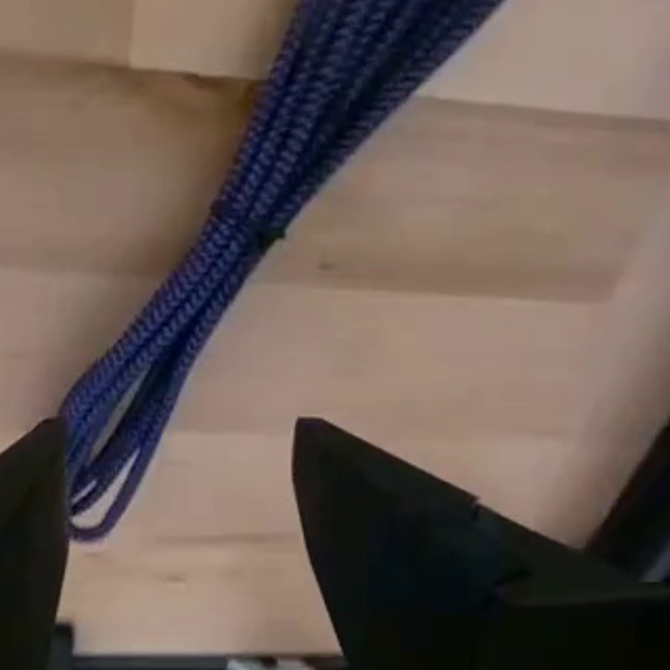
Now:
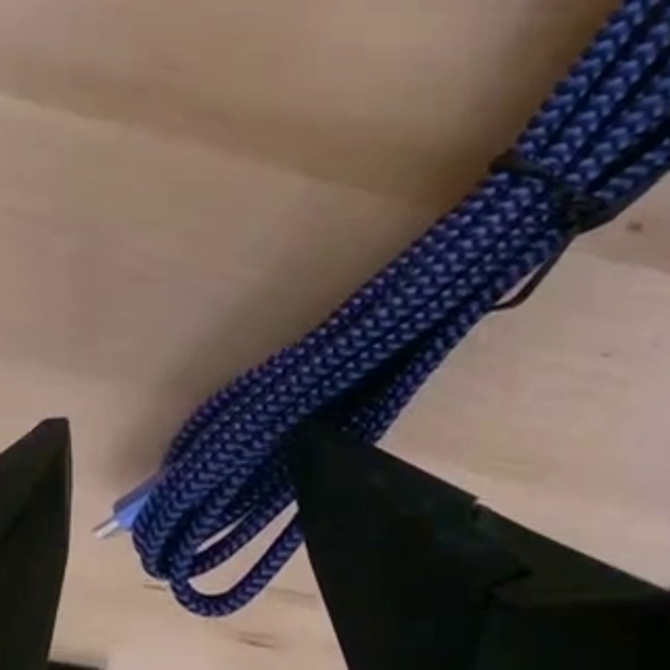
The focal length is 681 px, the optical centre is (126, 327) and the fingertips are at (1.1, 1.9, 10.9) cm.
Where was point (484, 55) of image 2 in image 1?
[165, 181]
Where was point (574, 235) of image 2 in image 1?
[264, 251]
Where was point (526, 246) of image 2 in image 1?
[236, 261]
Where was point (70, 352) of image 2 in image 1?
out of view
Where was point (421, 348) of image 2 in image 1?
[187, 337]
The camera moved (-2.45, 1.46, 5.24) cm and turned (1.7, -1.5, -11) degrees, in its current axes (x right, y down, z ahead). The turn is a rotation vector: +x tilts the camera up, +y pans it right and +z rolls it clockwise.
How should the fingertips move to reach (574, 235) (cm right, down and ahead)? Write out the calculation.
Same point in image 1: (264, 251)
Lens distortion: small
Without the rotation = (264, 251) rotated by (-1.7, 1.5, 11) degrees = (292, 300)
Parallax in x = 292 - 574 = -282 px
Pixels from centre = 292 - 126 = 166 px
Depth = (focal length * move right - pixels from centre * move ahead) / parallax = (681 * (-2.45) - 166 * 5.24) / (-282) = (-1668.45 - 869.84) / (-282) = -2538.29 / (-282) = 9.0 cm
Right of the camera = (x - centre x) * depth / focal length = (574 - 126) * 9.0 / 681 = 5.9 cm
Down from the camera = (y - centre y) * depth / focal length = (235 - 327) * 9.0 / 681 = -1.2 cm
From the fingertips = (right, down, depth) - fingertips = (5.9, -1.2, 9.0) - (1.1, 1.9, 10.9) = (4.8, -3.1, -1.9) cm
Would closing now pinch that exact spot? no
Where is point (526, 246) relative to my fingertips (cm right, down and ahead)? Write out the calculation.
Same point in image 1: (236, 261)
Lens distortion: small
Without the rotation = (236, 261) rotated by (-1.7, 1.5, 11) degrees = (263, 305)
Parallax in x = 263 - 526 = -263 px
Pixels from centre = 263 - 126 = 137 px
Depth = (focal length * move right - pixels from centre * move ahead) / parallax = (681 * (-2.45) - 137 * 5.24) / (-263) = (-1668.45 - 717.88) / (-263) = -2386.33 / (-263) = 9.1 cm
Right of the camera = (x - centre x) * depth / focal length = (526 - 126) * 9.1 / 681 = 5.3 cm
Down from the camera = (y - centre y) * depth / focal length = (246 - 327) * 9.1 / 681 = -1.1 cm
From the fingertips = (right, down, depth) - fingertips = (5.3, -1.1, 9.1) - (1.1, 1.9, 10.9) = (4.2, -3.0, -1.8) cm
Would closing now pinch that exact spot? no
